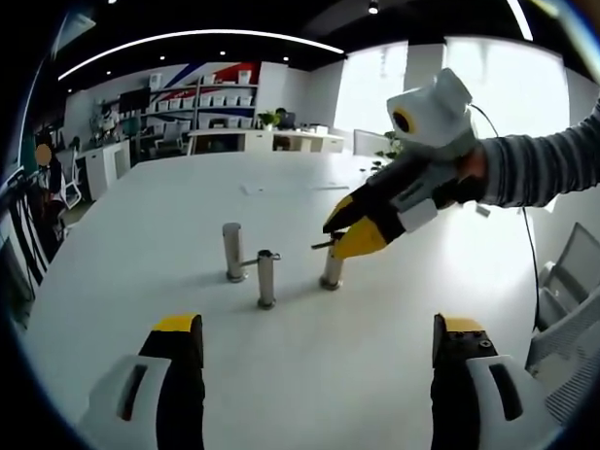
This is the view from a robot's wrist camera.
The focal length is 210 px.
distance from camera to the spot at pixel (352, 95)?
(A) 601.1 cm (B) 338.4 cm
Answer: B
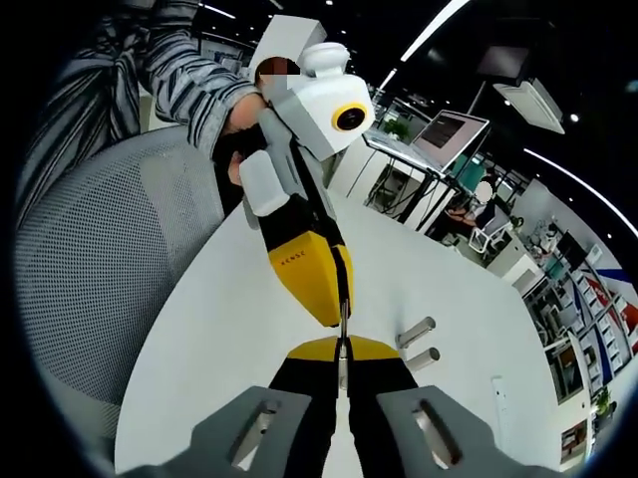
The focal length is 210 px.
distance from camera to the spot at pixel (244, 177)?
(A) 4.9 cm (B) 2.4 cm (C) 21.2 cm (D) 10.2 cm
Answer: D
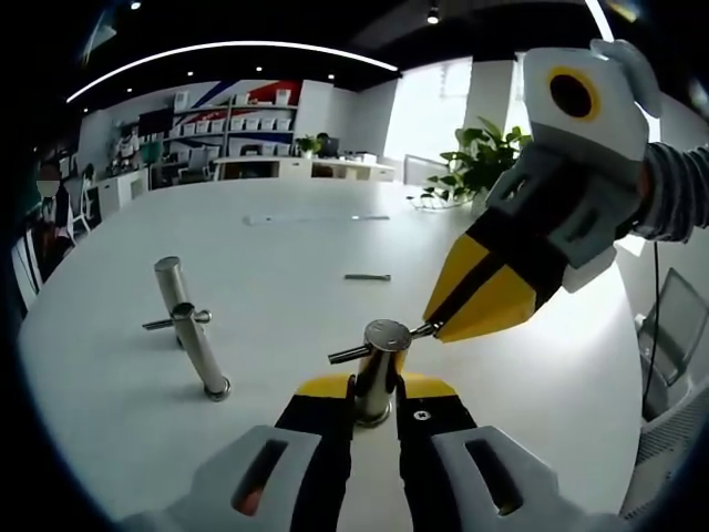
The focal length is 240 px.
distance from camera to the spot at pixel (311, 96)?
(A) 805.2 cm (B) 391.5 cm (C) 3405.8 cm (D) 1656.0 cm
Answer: B
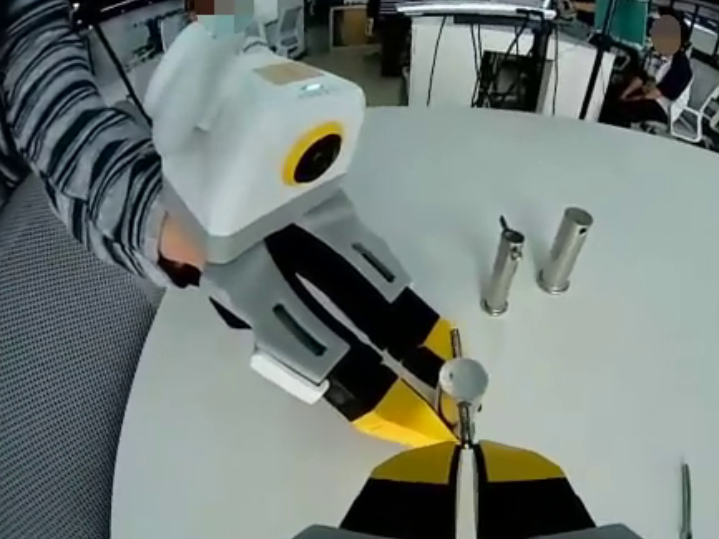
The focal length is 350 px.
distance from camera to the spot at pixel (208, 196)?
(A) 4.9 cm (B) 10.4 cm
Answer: B
